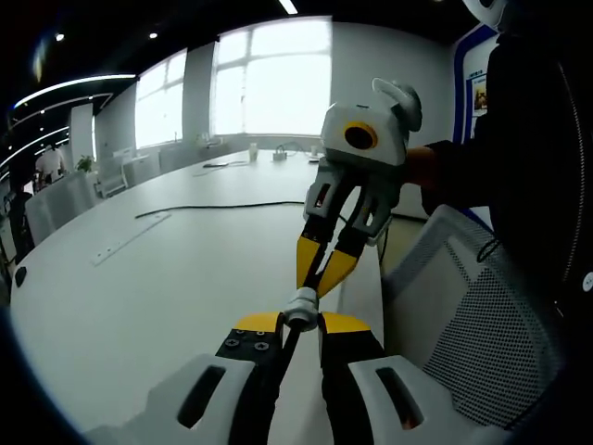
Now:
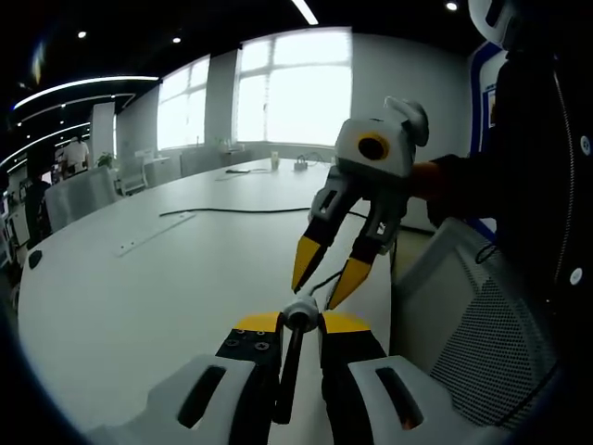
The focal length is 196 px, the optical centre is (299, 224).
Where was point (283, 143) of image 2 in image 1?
[261, 134]
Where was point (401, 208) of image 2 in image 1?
[393, 197]
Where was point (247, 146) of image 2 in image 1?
[225, 138]
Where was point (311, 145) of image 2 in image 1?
[290, 134]
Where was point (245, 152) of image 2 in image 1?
[223, 145]
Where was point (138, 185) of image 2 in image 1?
[118, 186]
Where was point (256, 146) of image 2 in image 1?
[234, 138]
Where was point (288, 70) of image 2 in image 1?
[266, 61]
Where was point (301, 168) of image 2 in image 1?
[280, 158]
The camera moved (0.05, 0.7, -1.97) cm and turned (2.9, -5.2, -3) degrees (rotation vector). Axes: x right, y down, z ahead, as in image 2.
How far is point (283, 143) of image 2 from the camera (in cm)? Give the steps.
Same point in image 1: (261, 134)
Lens distortion: too large to triangulate
Depth ≈ 257.8 cm
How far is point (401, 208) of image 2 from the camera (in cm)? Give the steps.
Same point in image 1: (393, 197)
Lens distortion: too large to triangulate
Depth ≈ 17.1 cm
